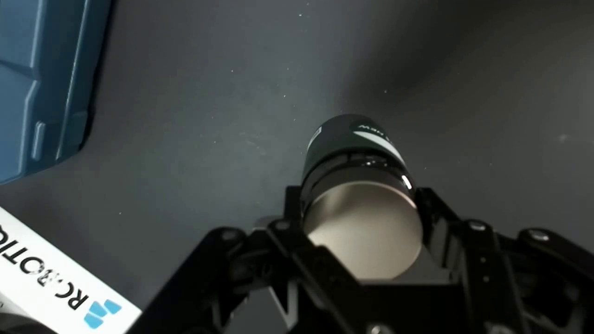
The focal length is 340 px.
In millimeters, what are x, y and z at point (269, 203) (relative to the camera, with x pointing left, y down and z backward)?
(38, 46, -445)

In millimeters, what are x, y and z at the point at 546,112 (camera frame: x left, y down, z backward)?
(-264, -60, -363)

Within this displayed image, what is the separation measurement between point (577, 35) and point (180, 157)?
17.87 inches

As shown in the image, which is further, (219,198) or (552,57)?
(219,198)

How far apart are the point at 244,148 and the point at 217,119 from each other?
4.7 cm

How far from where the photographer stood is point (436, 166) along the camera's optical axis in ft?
1.31

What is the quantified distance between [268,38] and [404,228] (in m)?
0.29

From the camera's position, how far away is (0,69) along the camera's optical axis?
328 millimetres

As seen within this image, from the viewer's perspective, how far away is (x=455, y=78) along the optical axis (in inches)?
14.31

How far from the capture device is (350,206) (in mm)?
151

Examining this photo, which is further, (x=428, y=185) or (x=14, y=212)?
(x=14, y=212)

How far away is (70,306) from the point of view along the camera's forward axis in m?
0.51

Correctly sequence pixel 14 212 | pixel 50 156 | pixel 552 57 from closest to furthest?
pixel 552 57 → pixel 50 156 → pixel 14 212

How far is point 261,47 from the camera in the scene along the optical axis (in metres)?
0.38

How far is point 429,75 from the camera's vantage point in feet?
1.20

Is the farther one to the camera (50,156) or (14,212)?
(14,212)

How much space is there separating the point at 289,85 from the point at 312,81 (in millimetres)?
27

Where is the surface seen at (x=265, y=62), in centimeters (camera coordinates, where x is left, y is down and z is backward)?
(3.7, -12.0, -38.4)

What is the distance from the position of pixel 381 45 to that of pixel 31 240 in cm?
56.9

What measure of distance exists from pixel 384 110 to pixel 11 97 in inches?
15.11

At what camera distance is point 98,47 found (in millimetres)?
390

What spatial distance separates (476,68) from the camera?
14.08 inches

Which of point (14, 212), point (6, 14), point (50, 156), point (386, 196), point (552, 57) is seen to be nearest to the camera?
point (386, 196)
